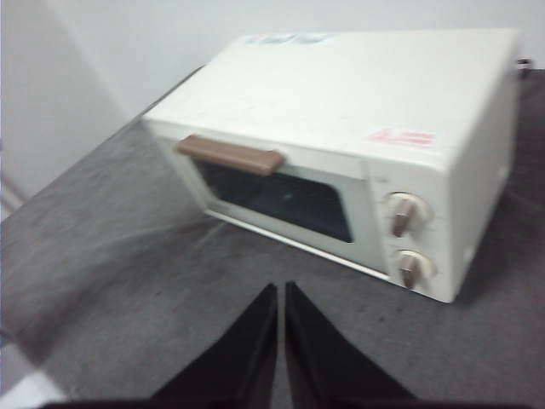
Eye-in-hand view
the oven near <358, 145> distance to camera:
12.1 in
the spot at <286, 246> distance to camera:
20.8 in
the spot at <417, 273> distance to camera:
13.9 in
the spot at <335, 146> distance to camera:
12.4 in
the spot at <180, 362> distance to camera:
17.8 in
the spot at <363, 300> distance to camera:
17.2 in
